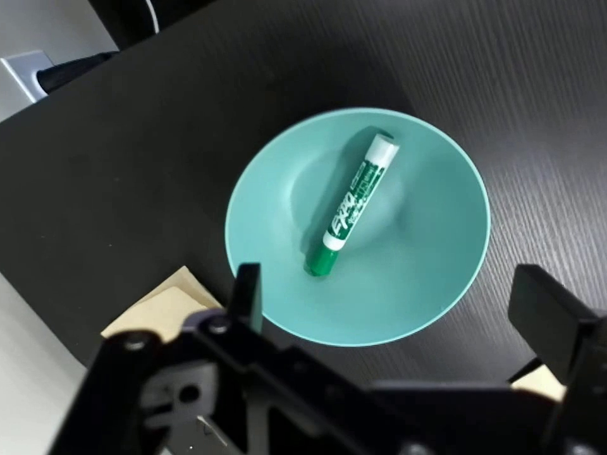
what depth is the spot at pixel x=31, y=345 at
Answer: approximately 510 mm
What is the Euclidean distance between the spot at pixel x=368, y=124 and the spot at pixel x=173, y=351?
Answer: approximately 228 mm
the spot at pixel x=461, y=364 further from lens than the spot at pixel x=368, y=124
Answer yes or no.
Answer: yes
So which is further, the spot at pixel x=238, y=283 or the spot at pixel x=550, y=79?
Answer: the spot at pixel x=550, y=79
